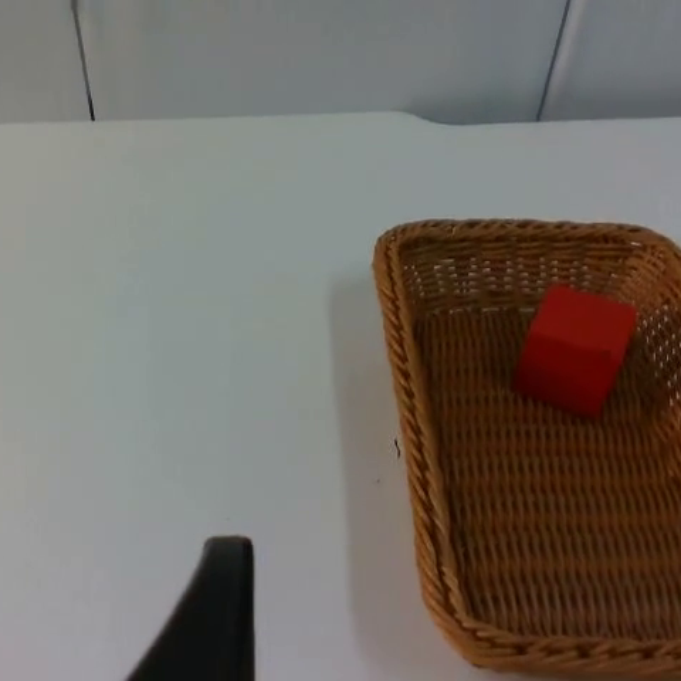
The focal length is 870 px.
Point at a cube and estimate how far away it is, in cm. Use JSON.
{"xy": [572, 358], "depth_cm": 48.7}
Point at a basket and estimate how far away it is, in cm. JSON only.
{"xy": [549, 510], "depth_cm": 46.9}
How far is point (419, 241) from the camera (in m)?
0.56
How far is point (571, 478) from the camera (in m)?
0.48
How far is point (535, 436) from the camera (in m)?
0.51
